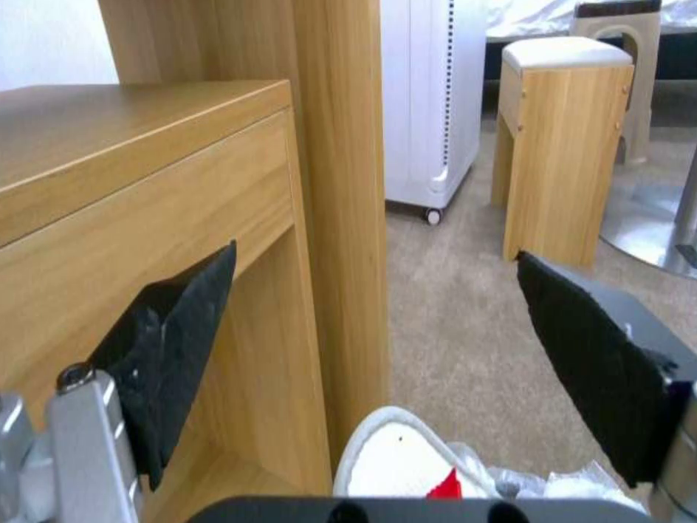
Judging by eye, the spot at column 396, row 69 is 1093 mm from the camera.
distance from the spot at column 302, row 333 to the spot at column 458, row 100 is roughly 944 mm
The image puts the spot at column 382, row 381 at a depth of 507 mm.
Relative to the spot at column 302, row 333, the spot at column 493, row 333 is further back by 435 mm.
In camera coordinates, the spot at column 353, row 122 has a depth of 374 mm.
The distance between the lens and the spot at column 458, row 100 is 1126 mm.
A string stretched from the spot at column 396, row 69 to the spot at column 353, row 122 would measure 805 mm.
